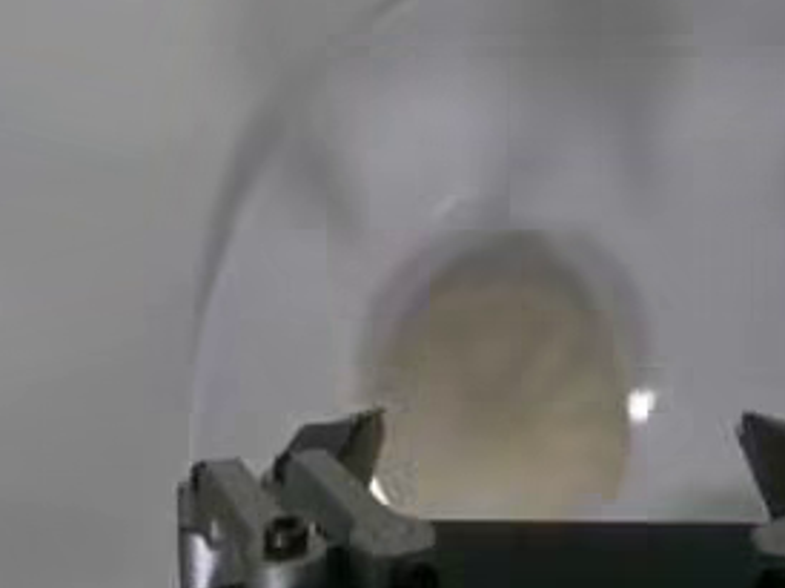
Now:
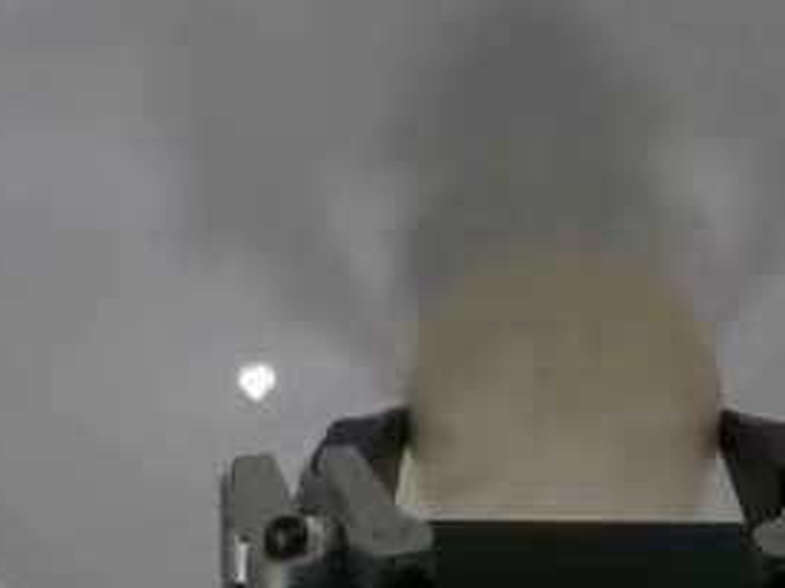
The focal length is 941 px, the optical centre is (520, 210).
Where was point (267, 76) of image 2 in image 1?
[555, 365]
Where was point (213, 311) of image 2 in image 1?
hidden
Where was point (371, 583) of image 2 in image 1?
on the gripper
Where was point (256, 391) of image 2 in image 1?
out of view
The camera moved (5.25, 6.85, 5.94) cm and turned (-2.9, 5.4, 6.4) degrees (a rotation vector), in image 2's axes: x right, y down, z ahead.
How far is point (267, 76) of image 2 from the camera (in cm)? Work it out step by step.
In image 1: (555, 365)
Lens distortion: small
With the camera's turn undone = (555, 365) rotated by (2.9, -5.4, -6.4) degrees = (481, 317)
Shift in y = 317 - 76 = 241 px
Pixels from centre = 317 - 210 = 107 px
Depth = (focal length · move down - pixels from centre · move ahead) / shift = (941 · 6.85 - 107 · 5.94) / 241 = (6445.85 - 635.58) / 241 = 5810.27 / 241 = 24.1 cm
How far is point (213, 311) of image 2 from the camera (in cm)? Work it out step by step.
In image 1: hidden, so can't triangulate
Depth by eye ≈ 24.2 cm
